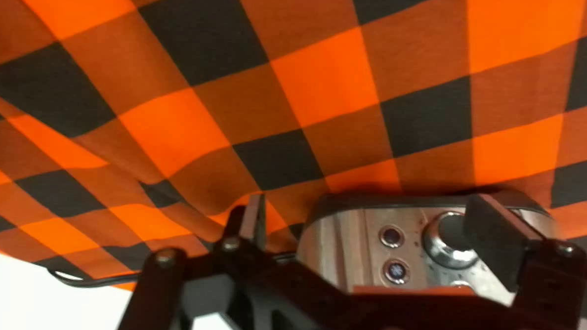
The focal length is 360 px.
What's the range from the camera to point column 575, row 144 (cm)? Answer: 18.3
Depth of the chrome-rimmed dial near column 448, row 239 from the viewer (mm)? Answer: 185
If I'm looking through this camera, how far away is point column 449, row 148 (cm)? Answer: 18.9
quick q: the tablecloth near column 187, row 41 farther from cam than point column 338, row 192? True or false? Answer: false
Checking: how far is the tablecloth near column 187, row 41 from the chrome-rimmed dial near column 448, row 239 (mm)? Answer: 157
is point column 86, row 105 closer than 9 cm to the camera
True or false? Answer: false
